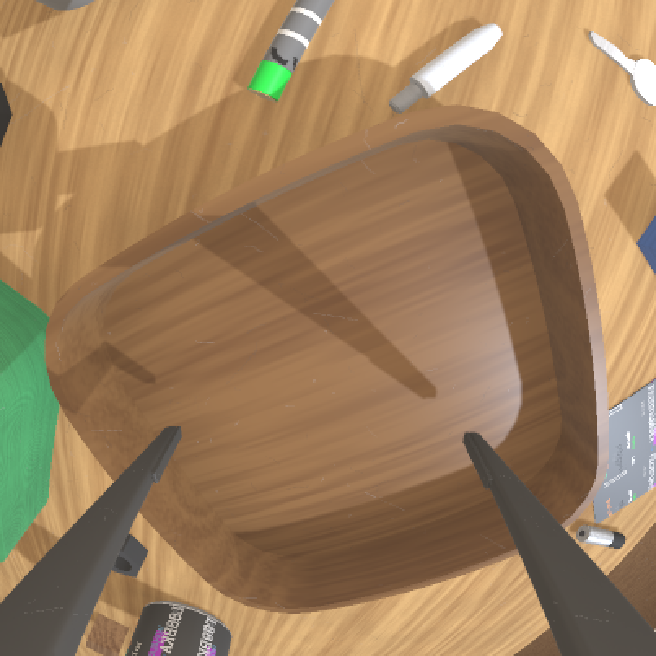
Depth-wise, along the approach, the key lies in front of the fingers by 1.4 cm.
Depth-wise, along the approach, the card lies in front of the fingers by 1.5 cm.
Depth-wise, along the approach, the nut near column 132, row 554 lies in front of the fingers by 1.2 cm.
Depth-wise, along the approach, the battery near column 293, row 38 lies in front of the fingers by 0.9 cm.
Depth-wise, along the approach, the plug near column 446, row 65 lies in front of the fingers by 1.0 cm.
